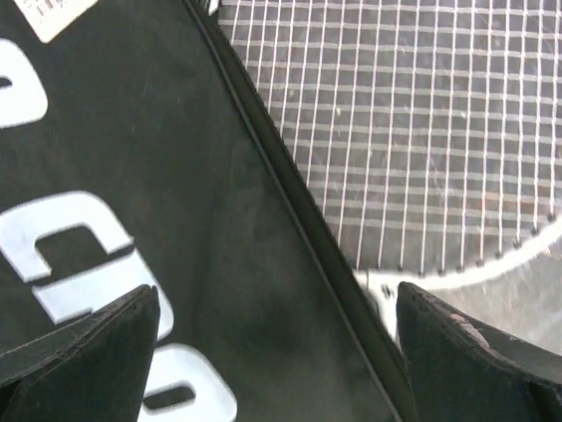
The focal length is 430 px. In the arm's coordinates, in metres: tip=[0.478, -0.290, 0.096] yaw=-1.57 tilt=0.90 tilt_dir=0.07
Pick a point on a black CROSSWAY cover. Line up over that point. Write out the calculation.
Black CROSSWAY cover: pixel (52, 199)
Where the gripper would land: (285, 284)
Gap right in the picture ≈ -0.105 m
Gap up in the picture ≈ 0.039 m
Picture right, in the arm's axes = (cos(yaw), sin(yaw)) = (cos(-1.57), sin(-1.57)) = (0.001, -1.000)
Picture up, in the arm's axes = (-sin(yaw), cos(yaw)) = (1.000, 0.001)
Move = gap right × picture right + gap up × picture up = -0.105 × (0.001, -1.000) + 0.039 × (1.000, 0.001) = (0.039, 0.105) m
Goal = tip + move = (0.478, -0.290) + (0.039, 0.105) = (0.517, -0.185) m
Distance to move = √(0.039² + 0.105²) = 0.112 m
Already lined up (within 0.02 m)? 0.112 ≥ 0.02, so no
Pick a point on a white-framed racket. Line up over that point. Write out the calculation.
White-framed racket: pixel (440, 140)
Where the gripper would land: (285, 284)
Gap right in the picture ≈ 0.076 m
Gap up in the picture ≈ 0.068 m
Picture right, in the arm's axes = (cos(yaw), sin(yaw)) = (cos(-1.57), sin(-1.57)) = (0.001, -1.000)
Picture up, in the arm's axes = (-sin(yaw), cos(yaw)) = (1.000, 0.001)
Move = gap right × picture right + gap up × picture up = 0.076 × (0.001, -1.000) + 0.068 × (1.000, 0.001) = (0.068, -0.076) m
Goal = tip + move = (0.478, -0.290) + (0.068, -0.076) = (0.546, -0.366) m
Distance to move = √(0.068² + (-0.076)²) = 0.102 m
Already lined up (within 0.02 m)? 0.102 ≥ 0.02, so no
